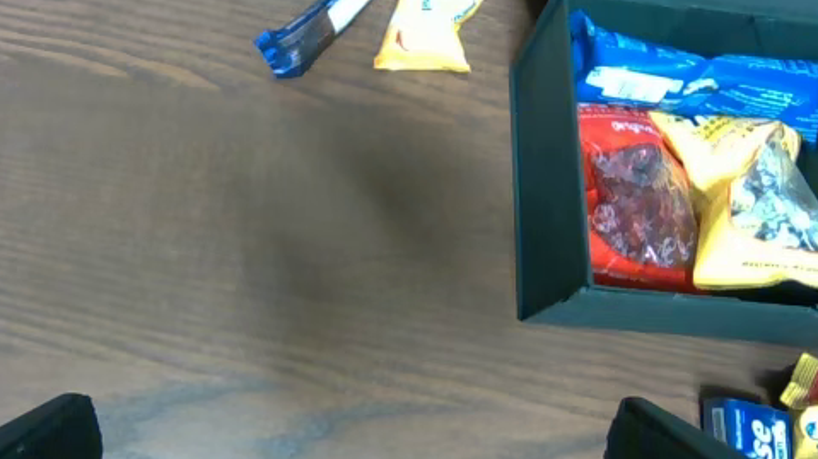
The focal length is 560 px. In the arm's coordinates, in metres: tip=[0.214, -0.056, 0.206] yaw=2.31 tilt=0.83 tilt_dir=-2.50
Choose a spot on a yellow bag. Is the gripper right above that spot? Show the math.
Yellow bag: at (422, 48)
Spot straight below the gripper: (303, 437)
Gap right in the image ≈ 0.069 m
Gap up in the image ≈ 0.240 m
Image right, in the arm's axes = (cos(yaw), sin(yaw)) = (cos(2.31), sin(2.31)) = (-0.674, 0.739)
Image up, in the arm's axes = (-sin(yaw), cos(yaw)) = (-0.739, -0.674)
Move = gap right × image right + gap up × image up = 0.069 × (-0.674, 0.739) + 0.240 × (-0.739, -0.674) = (-0.224, -0.111) m
Goal = tip + move = (0.214, -0.056) + (-0.224, -0.111) = (-0.010, -0.167) m
Length of the move = √((-0.224)² + (-0.111)²) = 0.250 m
Lined up (within 0.02 m)? 0.250 ≥ 0.02, so no
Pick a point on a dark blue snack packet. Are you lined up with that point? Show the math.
Dark blue snack packet: at (289, 45)
Spot straight below the gripper: (303, 437)
Gap right in the image ≈ -0.018 m
Gap up in the image ≈ 0.234 m
Image right, in the arm's axes = (cos(yaw), sin(yaw)) = (cos(2.31), sin(2.31)) = (-0.674, 0.739)
Image up, in the arm's axes = (-sin(yaw), cos(yaw)) = (-0.739, -0.674)
Move = gap right × image right + gap up × image up = -0.018 × (-0.674, 0.739) + 0.234 × (-0.739, -0.674) = (-0.161, -0.171) m
Goal = tip + move = (0.214, -0.056) + (-0.161, -0.171) = (0.053, -0.227) m
Length of the move = √((-0.161)² + (-0.171)²) = 0.235 m
Lined up (within 0.02 m)? 0.235 ≥ 0.02, so no
